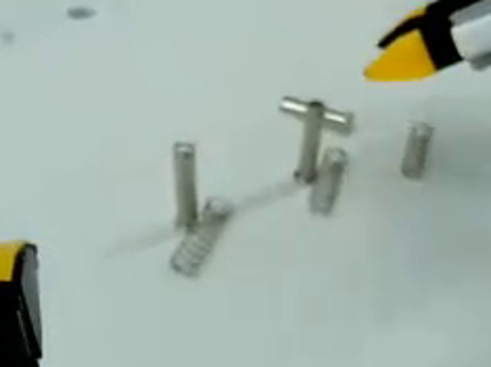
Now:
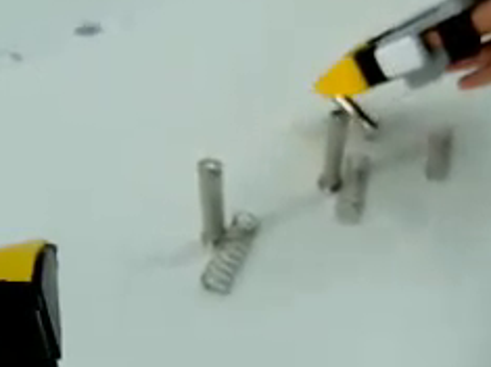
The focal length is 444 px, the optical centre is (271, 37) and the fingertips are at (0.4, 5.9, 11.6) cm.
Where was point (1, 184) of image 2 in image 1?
out of view
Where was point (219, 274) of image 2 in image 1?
[189, 257]
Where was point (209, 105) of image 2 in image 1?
[192, 92]
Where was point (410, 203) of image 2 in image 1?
[385, 199]
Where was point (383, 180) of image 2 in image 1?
[358, 174]
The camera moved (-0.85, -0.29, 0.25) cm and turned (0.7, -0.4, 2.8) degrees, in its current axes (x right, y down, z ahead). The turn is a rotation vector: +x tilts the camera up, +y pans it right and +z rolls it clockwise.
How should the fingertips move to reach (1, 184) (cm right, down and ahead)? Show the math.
In image 1: out of view, so can't triangulate
Depth by eye ≈ 25.6 cm
Right of the camera ≈ -18.9 cm
Down from the camera ≈ 10.3 cm
From the fingertips = (right, down, depth) - fingertips = (-18.9, 10.3, 25.6) - (0.4, 5.9, 11.6) = (-19.3, 4.4, 14.0) cm
Between the fingers? no
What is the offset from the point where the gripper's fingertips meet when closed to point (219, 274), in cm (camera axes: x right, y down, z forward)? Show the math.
In image 1: (189, 257)
Lens distortion: too large to triangulate
Depth by eye ≈ 20.8 cm
Right of the camera ≈ -2.7 cm
Down from the camera ≈ 12.4 cm
From the fingertips = (right, down, depth) - fingertips = (-2.7, 12.4, 20.8) - (0.4, 5.9, 11.6) = (-3.1, 6.5, 9.2) cm
Between the fingers? no
